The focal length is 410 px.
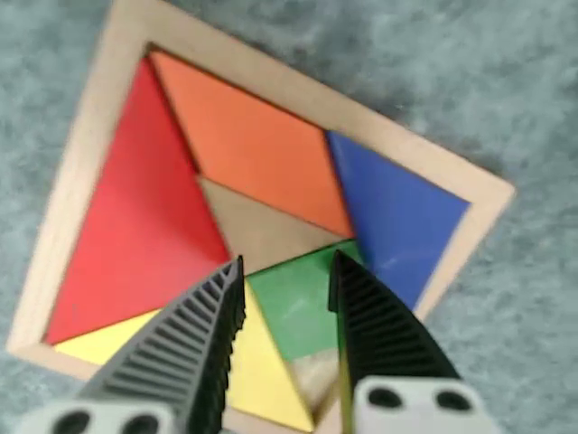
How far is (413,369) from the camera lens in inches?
3.26

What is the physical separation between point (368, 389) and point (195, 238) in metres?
0.064

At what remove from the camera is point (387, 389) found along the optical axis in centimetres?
7.4

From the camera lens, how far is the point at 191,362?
3.36 inches

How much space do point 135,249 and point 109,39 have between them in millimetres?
56

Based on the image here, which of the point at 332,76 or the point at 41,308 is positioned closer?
the point at 332,76

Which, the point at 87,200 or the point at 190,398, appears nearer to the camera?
the point at 190,398

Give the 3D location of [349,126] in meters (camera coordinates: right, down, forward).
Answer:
(0.018, -0.022, 0.104)

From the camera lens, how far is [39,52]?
0.104m

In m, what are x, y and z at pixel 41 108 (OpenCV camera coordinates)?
(-0.064, -0.028, 0.111)

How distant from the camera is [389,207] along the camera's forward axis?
0.115 metres

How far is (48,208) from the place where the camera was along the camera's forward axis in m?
0.114

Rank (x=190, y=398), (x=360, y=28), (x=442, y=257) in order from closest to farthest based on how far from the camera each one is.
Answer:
1. (x=190, y=398)
2. (x=360, y=28)
3. (x=442, y=257)

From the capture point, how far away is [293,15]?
0.098 meters

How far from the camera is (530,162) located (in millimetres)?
115

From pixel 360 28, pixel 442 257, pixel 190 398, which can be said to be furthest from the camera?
pixel 442 257

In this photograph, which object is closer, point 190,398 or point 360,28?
point 190,398

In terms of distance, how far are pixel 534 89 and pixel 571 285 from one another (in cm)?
6.9

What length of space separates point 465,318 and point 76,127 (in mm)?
133

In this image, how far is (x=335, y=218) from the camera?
11.7cm

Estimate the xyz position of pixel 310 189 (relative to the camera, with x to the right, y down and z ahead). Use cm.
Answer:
(0.8, -0.6, 11.3)

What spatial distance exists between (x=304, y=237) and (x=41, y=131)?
79 mm

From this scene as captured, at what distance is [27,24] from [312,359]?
0.420ft
